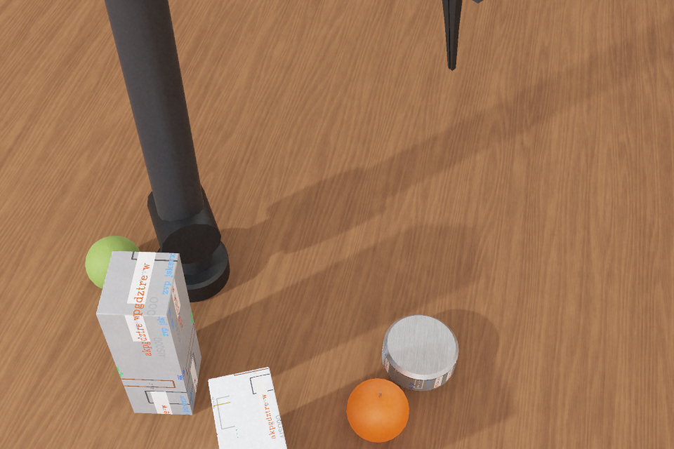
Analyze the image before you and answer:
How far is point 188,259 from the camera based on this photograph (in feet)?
2.934

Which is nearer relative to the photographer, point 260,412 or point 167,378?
point 260,412

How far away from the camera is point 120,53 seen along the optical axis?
692 mm

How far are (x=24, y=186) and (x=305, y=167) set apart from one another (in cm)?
38.0

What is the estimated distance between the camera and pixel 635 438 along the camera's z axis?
33.75 inches

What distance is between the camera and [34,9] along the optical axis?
1.313 m

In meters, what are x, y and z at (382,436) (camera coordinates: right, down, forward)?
(0.047, 0.219, 0.813)

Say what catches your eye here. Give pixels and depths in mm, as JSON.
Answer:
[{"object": "box", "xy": [151, 331], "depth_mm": 727}]

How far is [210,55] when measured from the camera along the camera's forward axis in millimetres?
1250

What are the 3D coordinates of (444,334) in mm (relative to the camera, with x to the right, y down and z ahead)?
(122, 125, 893)

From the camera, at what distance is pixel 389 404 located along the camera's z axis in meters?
0.810

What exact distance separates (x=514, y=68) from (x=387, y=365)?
1.935 feet

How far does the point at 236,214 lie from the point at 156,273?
31.5 centimetres

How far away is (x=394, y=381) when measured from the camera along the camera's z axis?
2.915ft

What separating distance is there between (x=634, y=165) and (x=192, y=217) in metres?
0.641

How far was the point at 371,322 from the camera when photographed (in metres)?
0.942

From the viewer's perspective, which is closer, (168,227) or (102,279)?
(168,227)

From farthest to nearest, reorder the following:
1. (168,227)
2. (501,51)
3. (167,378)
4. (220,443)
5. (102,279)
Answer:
(501,51) → (102,279) → (168,227) → (167,378) → (220,443)
